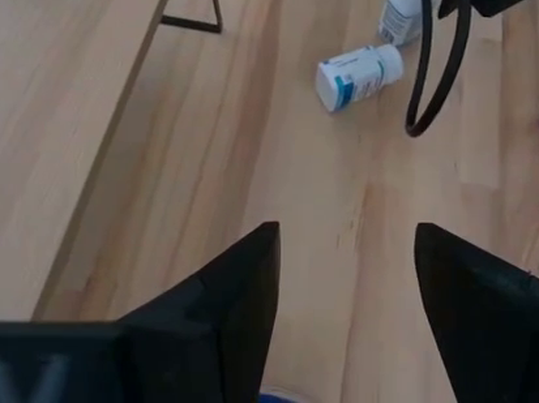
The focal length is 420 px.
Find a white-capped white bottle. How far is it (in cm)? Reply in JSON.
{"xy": [353, 76], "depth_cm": 40.4}
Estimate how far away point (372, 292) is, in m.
0.38
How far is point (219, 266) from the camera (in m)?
0.08
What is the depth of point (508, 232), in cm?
41.0
